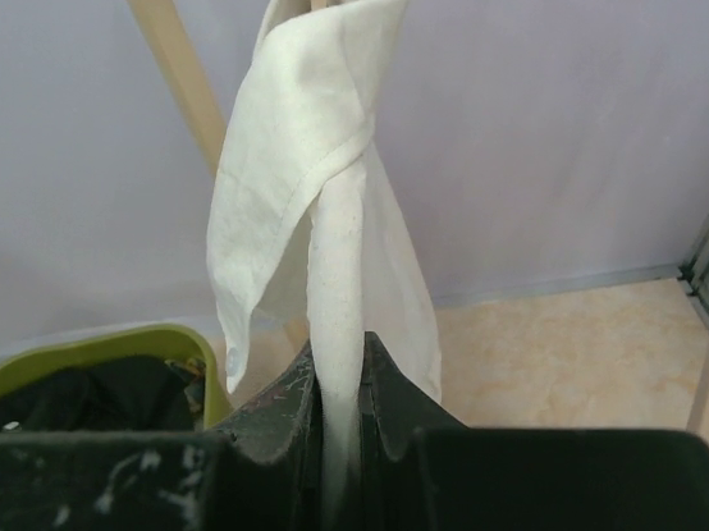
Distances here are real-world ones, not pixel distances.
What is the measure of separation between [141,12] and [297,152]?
25.0 centimetres

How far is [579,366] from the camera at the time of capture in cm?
63.4

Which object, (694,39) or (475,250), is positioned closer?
(694,39)

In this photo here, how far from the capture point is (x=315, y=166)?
131 millimetres

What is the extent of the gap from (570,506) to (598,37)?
1.841ft

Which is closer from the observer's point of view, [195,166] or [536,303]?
[195,166]

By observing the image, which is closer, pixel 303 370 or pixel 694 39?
pixel 303 370

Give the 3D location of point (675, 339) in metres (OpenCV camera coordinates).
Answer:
(0.417, 0.096, 0.640)

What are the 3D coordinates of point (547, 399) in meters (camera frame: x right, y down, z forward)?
(0.237, 0.166, 0.610)

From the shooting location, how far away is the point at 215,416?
1.591ft

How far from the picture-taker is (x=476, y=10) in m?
0.463

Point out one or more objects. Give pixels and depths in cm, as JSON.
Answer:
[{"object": "cloth", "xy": [321, 179], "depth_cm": 12.9}]

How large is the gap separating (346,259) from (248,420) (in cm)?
4.9

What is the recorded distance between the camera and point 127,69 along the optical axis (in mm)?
489

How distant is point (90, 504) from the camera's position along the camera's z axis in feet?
0.101

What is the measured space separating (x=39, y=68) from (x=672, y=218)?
764 mm

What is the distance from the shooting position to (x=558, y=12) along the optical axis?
467mm

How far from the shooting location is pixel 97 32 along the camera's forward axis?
462 mm
